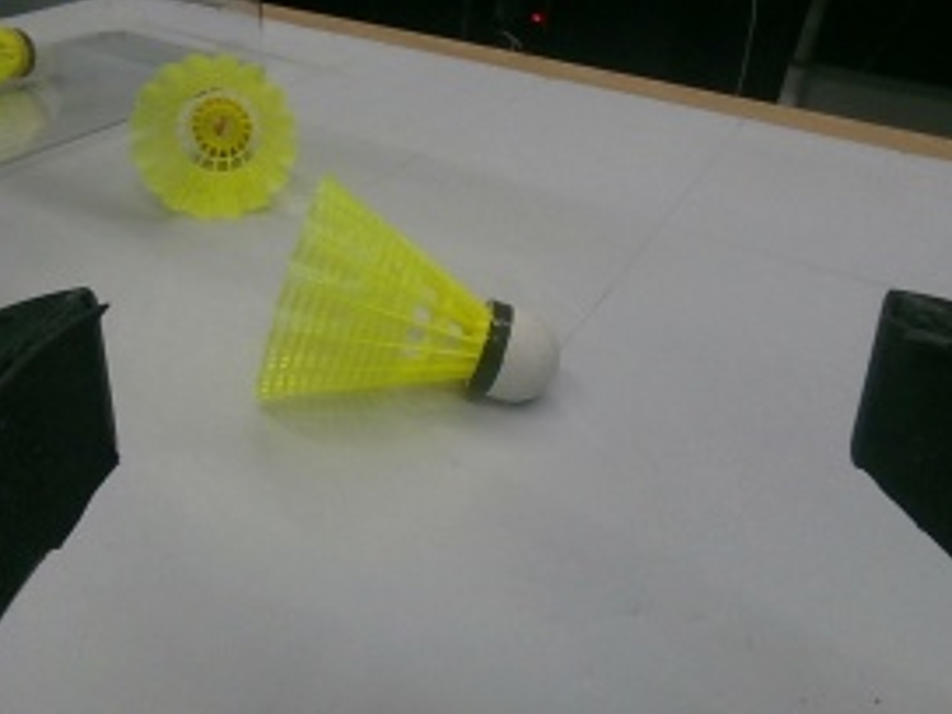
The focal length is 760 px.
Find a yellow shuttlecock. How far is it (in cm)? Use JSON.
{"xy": [211, 117], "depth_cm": 30.5}
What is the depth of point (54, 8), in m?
0.325
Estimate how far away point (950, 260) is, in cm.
29.7
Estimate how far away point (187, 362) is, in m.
0.231
